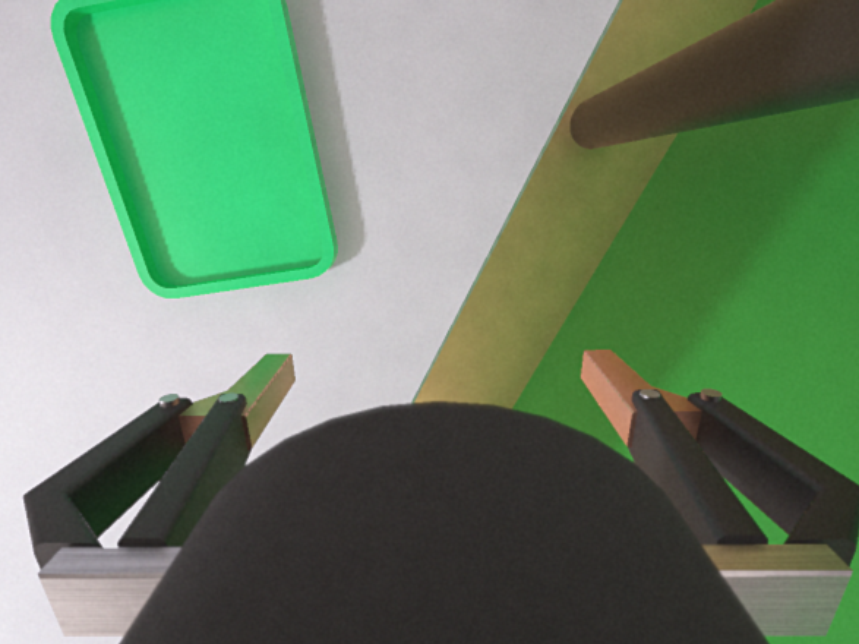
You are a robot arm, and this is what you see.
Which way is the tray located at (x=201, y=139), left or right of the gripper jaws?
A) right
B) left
B
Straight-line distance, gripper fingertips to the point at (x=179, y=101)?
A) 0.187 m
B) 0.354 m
A
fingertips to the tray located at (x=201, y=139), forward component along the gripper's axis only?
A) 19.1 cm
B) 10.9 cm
B
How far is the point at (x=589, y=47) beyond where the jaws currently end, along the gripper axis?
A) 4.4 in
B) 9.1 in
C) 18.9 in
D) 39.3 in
A
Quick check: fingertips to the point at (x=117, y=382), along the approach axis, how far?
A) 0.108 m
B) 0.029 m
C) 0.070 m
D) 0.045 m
A
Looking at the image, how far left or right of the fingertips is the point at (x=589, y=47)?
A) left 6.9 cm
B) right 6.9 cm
B
